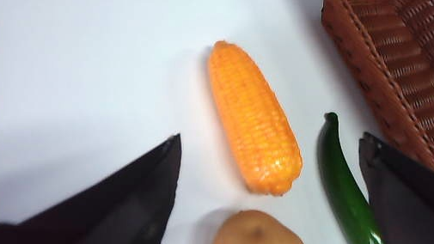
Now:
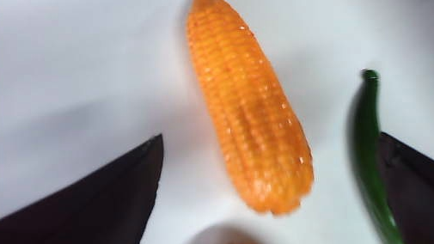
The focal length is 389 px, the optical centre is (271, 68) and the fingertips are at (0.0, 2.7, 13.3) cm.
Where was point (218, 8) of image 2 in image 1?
[235, 48]
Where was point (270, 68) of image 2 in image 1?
[270, 89]
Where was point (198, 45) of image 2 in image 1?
[221, 70]
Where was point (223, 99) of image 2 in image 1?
[240, 104]
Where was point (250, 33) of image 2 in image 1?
[256, 67]
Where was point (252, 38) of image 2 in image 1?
[257, 69]
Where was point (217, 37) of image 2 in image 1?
[236, 64]
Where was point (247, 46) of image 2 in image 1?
[256, 72]
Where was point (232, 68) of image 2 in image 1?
[246, 84]
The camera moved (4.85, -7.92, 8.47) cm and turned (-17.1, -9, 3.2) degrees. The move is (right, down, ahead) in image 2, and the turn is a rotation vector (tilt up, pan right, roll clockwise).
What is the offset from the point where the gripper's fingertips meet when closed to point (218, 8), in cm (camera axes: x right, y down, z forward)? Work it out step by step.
In image 1: (235, 48)
Lens distortion: small
With the camera's turn undone = (235, 48) rotated by (17.1, 9, -3.2) degrees = (292, -73)
Shift in y = -73 - 8 = -81 px
Pixels from centre = -73 - 68 = -141 px
Depth = (focal length * move down - pixels from centre * move ahead) / shift = (389 * (-7.92) - (-141) * 8.47) / (-81) = (-3080.88 - (-1194.27)) / (-81) = -1886.61 / (-81) = 23.3 cm
Right of the camera = (x - centre x) * depth / focal length = (218 - 271) * 23.3 / 389 = -3.2 cm
Down from the camera = (y - centre y) * depth / focal length = (8 - 68) * 23.3 / 389 = -3.6 cm
Offset = (right, down, depth) - fingertips = (-3.2, -3.6, 23.3) - (0.0, 2.7, 13.3) = (-3.2, -6.3, 10.0) cm
Is that point where the fingertips would close? no
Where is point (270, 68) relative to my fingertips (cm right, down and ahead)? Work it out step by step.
In image 1: (270, 89)
Lens distortion: small
With the camera's turn undone = (270, 89) rotated by (17.1, 9, -3.2) degrees = (331, -31)
Shift in y = -31 - 68 = -99 px
Pixels from centre = -31 - 68 = -99 px
Depth = (focal length * move down - pixels from centre * move ahead) / shift = (389 * (-7.92) - (-99) * 8.47) / (-99) = (-3080.88 - (-838.53)) / (-99) = -2242.35 / (-99) = 22.6 cm
Right of the camera = (x - centre x) * depth / focal length = (270 - 271) * 22.6 / 389 = -0.1 cm
Down from the camera = (y - centre y) * depth / focal length = (68 - 68) * 22.6 / 389 = 0.0 cm
Offset = (right, down, depth) - fingertips = (-0.1, 0.0, 22.6) - (0.0, 2.7, 13.3) = (-0.1, -2.7, 9.3) cm
Is that point where the fingertips would close? no
